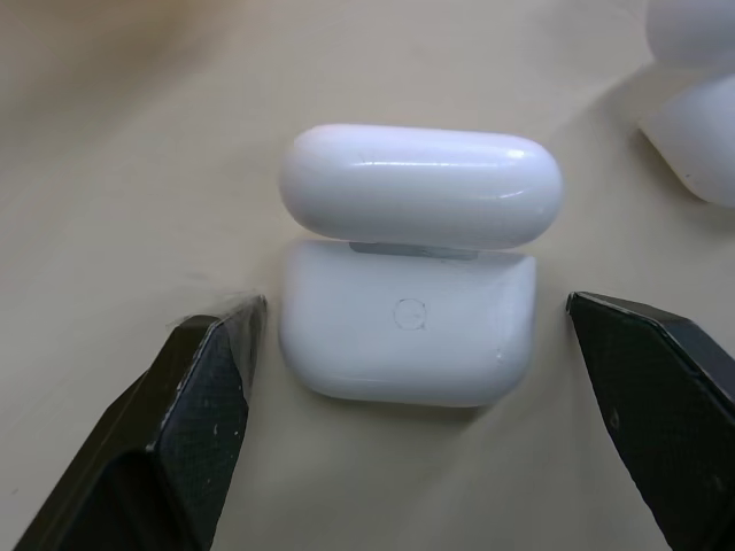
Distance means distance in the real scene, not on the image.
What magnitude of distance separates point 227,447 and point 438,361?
4.0cm

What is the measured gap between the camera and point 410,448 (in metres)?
0.097

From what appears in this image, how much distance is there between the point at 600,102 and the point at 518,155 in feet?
0.177

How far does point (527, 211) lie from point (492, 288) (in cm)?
1.6

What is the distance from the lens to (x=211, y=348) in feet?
0.233

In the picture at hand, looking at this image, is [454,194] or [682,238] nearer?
[454,194]

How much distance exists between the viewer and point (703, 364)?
6.2cm

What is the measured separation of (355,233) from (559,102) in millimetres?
72

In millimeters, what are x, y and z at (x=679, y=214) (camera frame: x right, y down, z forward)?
(74, -15, 105)

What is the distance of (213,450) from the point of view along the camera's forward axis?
0.069m

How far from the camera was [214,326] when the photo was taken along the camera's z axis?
0.239ft

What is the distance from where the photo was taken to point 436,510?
0.094 meters

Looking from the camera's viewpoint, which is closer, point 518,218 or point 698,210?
point 518,218

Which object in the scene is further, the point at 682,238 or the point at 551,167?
the point at 682,238

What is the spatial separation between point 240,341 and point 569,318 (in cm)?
7.0

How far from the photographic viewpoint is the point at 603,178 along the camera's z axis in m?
0.109

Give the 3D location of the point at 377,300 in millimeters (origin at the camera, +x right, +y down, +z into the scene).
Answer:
(2, 4, 87)

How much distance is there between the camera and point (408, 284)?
0.287 ft

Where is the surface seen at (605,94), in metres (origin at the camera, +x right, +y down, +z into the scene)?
(0.062, -0.047, 0.114)

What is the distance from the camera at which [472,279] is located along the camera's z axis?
0.287 ft
